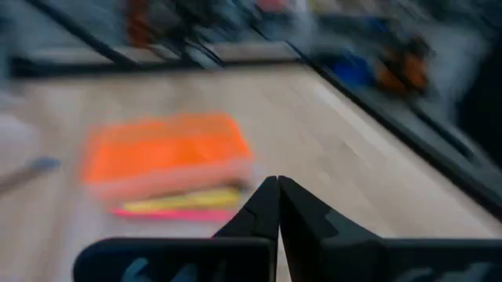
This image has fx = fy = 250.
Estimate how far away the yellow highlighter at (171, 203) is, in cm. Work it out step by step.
True size ≈ 13.9 cm
Opposite edges: (127, 209), (239, 195)
Apparent size = √((239 - 127)² + (209 - 195)²) = 113 px
Distance from the camera = focal length · true size / apparent size = 250 · 13.9 / 113 = 30.8 cm
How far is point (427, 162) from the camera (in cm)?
42.7
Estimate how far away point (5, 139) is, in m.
0.40
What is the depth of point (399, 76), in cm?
236.0
